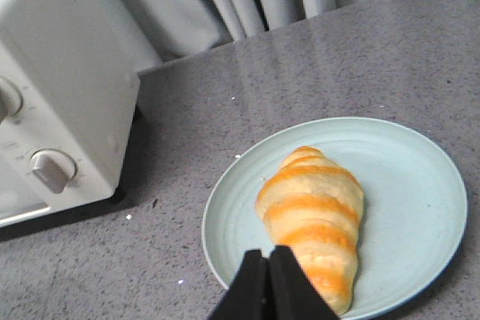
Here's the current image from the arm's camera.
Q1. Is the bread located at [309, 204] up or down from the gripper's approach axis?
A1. Down

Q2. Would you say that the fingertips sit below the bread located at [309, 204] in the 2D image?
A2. Yes

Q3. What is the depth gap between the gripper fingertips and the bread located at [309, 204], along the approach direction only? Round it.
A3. 0.18 meters

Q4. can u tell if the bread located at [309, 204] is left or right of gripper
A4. Right

